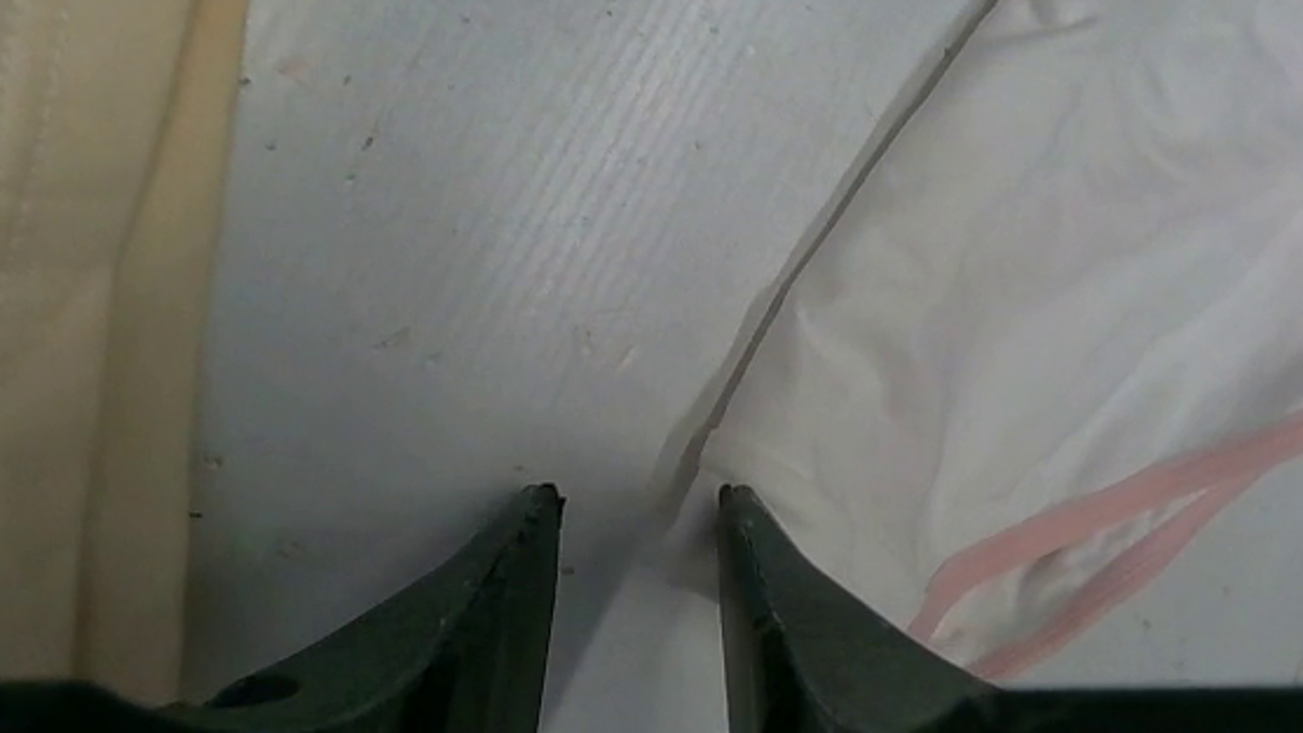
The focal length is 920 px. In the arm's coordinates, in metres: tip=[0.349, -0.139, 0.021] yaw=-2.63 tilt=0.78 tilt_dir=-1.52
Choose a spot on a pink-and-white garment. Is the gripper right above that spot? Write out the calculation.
Pink-and-white garment: pixel (1123, 277)
Going straight down, the gripper lands at: (620, 482)
Offset right in the picture ≈ 0.121 m
Offset up in the picture ≈ 0.032 m
Picture right, in the arm's axes = (cos(yaw), sin(yaw)) = (cos(-2.63), sin(-2.63)) = (-0.872, -0.490)
Picture up, in the arm's axes = (-sin(yaw), cos(yaw)) = (0.490, -0.872)
Move = offset right * picture right + offset up * picture up = 0.121 * (-0.872, -0.490) + 0.032 * (0.490, -0.872) = (-0.090, -0.087) m
Goal = tip + move = (0.349, -0.139) + (-0.090, -0.087) = (0.259, -0.226) m
Distance to move = sqrt((-0.090)^2 + (-0.087)^2) = 0.125 m
Lined up (within 0.02 m)? 0.125 >= 0.02, so no
